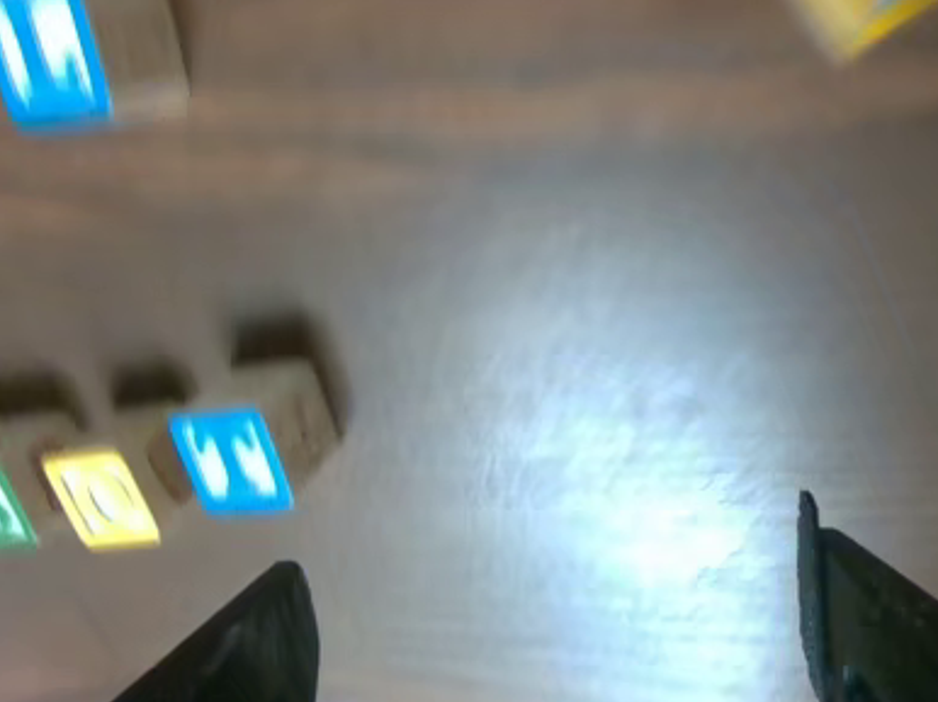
* **the blue block located at column 227, row 448 along-axis offset from the fingertips:** 103 mm
* **the yellow block located at column 91, row 479 side relative to gripper (left/right):** Left
* **L/R of the blue block located at column 227, row 448 w.r.t. gripper:** Left
* **the yellow block located at column 91, row 479 offset from the gripper tips along pointing direction:** 114 mm
